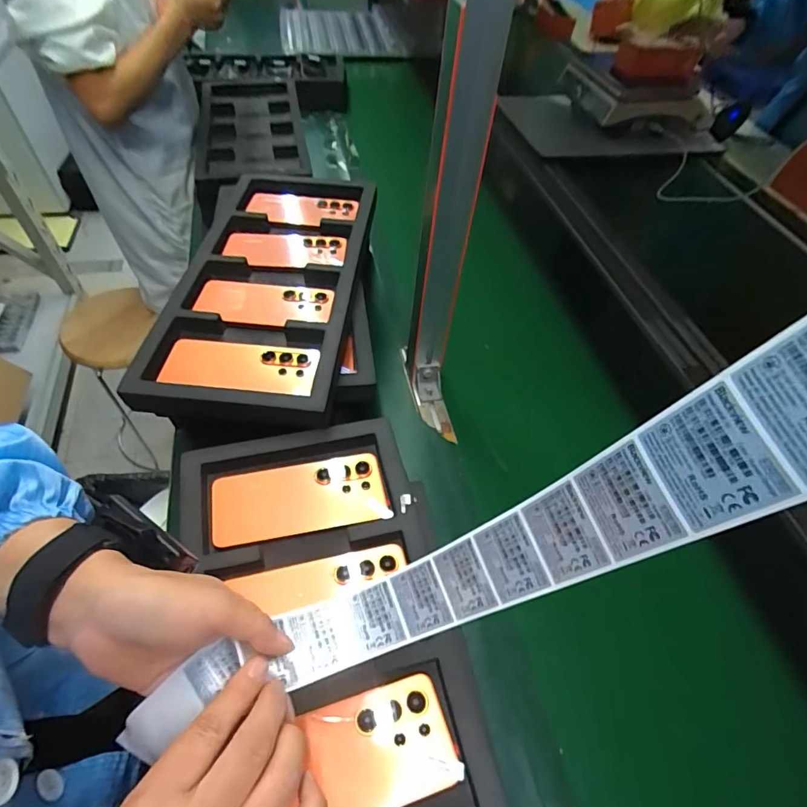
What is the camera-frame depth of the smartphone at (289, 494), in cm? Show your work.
Opposite edges: (210, 515), (383, 484)
Physical size across the view ≈ 18.0 cm
Size in the image = √((383 - 210)² + (515 - 484)²) = 176 px
Focal length ≈ 450 px
Distance = focal length · physical size / size in the image = 450 · 18.0 / 176 = 46.0 cm
